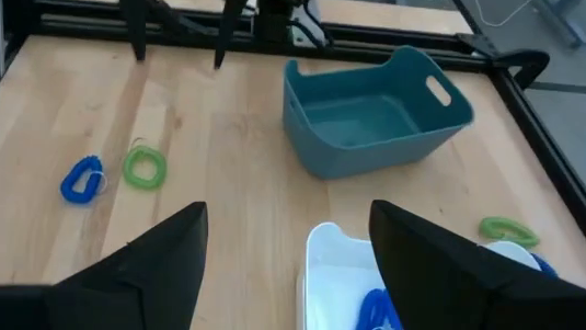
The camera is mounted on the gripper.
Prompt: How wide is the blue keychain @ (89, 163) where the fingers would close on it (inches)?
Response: ~2.0 inches.

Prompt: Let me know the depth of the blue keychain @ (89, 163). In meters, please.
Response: ~0.389 meters.

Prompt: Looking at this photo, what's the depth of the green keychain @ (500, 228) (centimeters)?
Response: ~40.6 centimeters.

